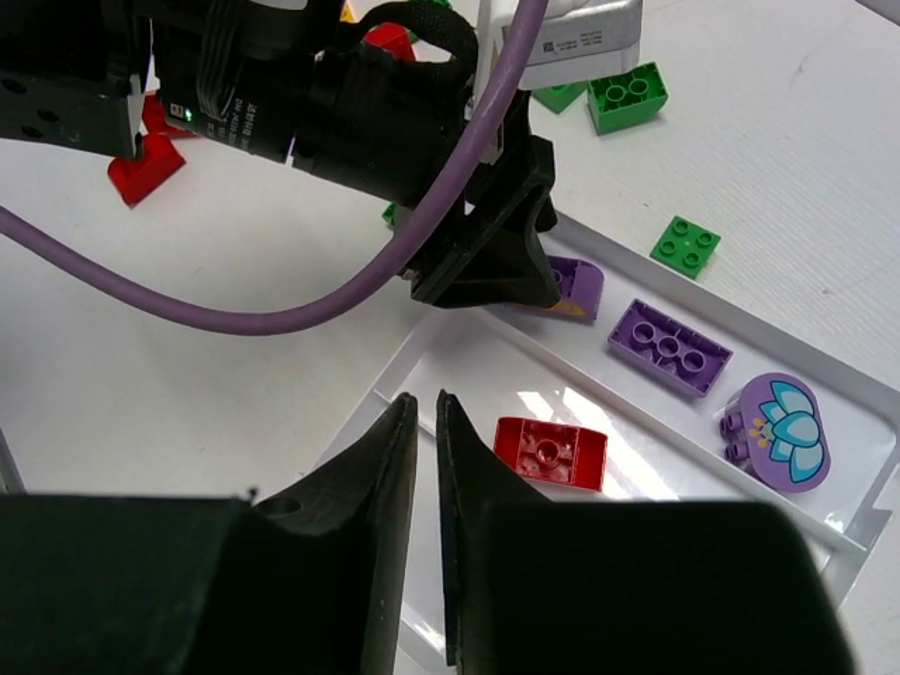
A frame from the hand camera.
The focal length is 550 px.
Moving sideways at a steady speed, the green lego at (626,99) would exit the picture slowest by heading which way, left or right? left
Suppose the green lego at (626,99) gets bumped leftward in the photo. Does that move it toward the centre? yes
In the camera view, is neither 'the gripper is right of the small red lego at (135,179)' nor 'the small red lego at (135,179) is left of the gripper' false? yes
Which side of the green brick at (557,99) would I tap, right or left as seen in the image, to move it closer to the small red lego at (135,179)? right
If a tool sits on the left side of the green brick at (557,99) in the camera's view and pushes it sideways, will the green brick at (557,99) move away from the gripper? yes
